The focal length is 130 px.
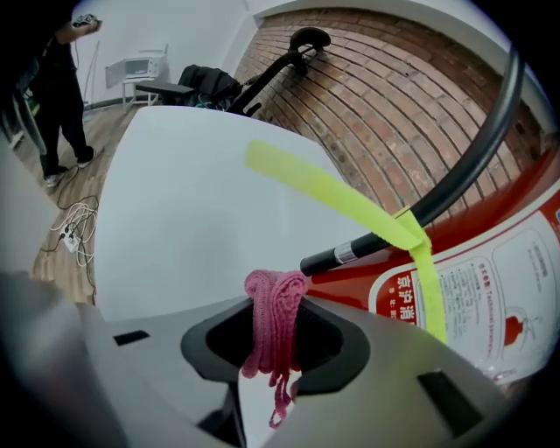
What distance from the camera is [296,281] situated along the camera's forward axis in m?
0.094

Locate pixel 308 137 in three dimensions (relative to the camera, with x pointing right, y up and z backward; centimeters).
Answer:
(14.8, 43.5, -53.1)

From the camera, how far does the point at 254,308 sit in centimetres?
8.7

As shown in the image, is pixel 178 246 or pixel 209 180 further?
pixel 209 180

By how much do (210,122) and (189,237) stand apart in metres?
0.258

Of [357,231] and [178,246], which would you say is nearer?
[178,246]

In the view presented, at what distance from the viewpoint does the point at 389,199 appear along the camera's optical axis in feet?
1.099

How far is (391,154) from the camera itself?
0.299 m

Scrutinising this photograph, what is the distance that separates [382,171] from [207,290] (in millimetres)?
526

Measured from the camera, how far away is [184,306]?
0.103m

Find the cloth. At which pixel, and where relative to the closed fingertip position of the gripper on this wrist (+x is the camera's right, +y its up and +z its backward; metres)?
[275,317], offset (0.006, -0.005, 0.025)

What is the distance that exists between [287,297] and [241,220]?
118 millimetres

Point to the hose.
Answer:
(455, 184)

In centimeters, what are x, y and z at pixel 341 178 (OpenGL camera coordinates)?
(24.1, 19.5, -44.3)

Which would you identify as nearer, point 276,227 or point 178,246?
point 178,246

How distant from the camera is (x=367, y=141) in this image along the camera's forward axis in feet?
1.142

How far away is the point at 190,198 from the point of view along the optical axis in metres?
0.147

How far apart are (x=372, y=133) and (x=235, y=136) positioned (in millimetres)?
435

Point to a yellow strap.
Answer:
[350,206]

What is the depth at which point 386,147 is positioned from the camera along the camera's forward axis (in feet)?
1.003
